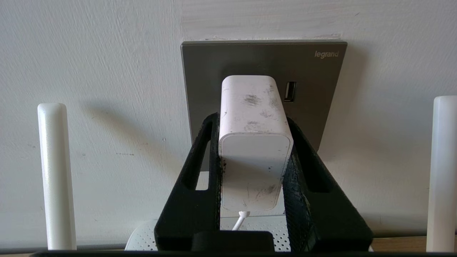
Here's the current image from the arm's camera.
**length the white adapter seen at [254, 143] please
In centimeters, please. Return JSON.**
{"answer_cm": 7.0}

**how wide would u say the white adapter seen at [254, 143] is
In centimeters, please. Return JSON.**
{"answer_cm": 3.0}

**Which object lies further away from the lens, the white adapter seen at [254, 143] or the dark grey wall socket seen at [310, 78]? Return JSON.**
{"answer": "dark grey wall socket"}

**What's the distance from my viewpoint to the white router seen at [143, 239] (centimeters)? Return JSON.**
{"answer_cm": 18.9}

